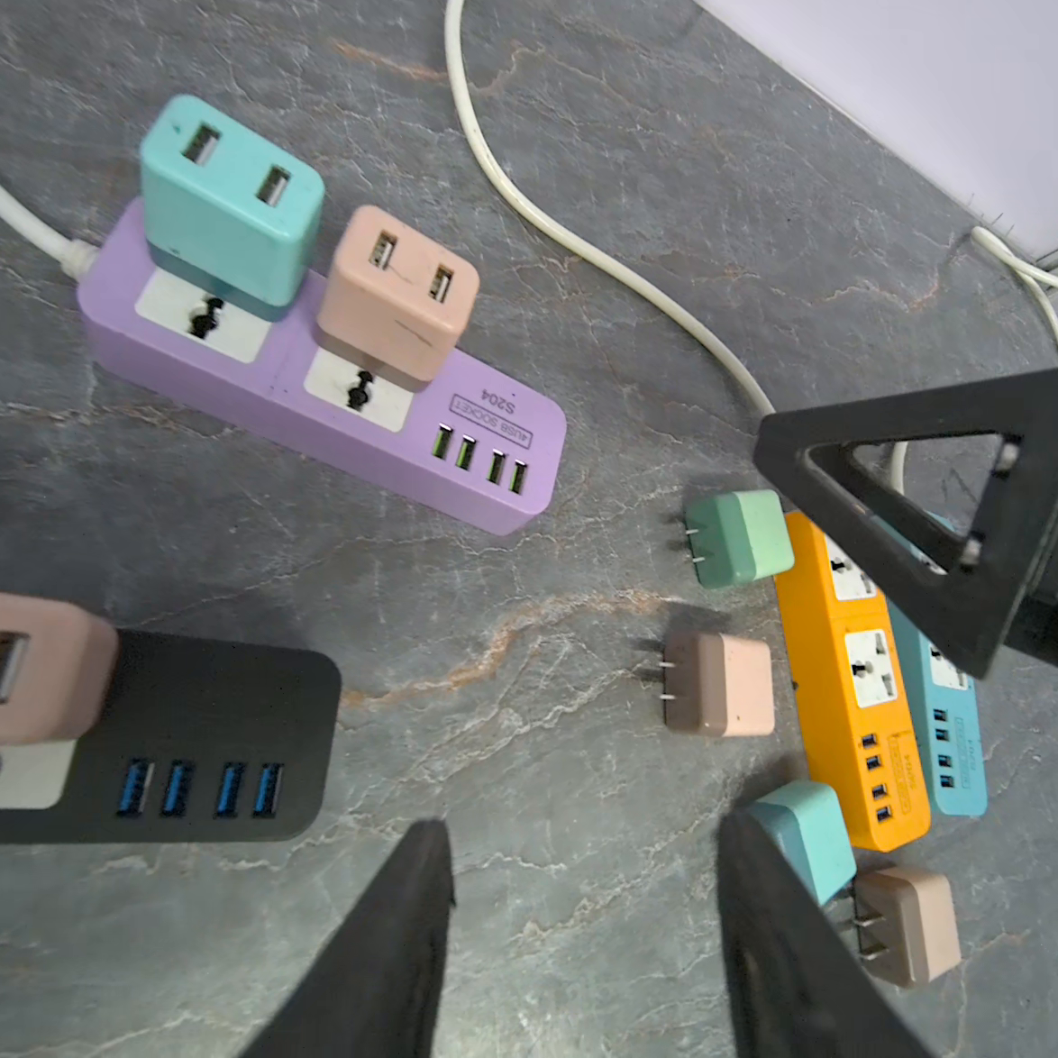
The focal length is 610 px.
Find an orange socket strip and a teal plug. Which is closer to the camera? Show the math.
Orange socket strip: pixel (853, 710), depth ~ 29.6 cm
Teal plug: pixel (229, 192), depth ~ 15.9 cm
Compare the depths: 15.9 < 29.6
Answer: teal plug
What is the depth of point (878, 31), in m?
0.473
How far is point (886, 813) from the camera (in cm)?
29.4
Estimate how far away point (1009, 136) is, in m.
0.556
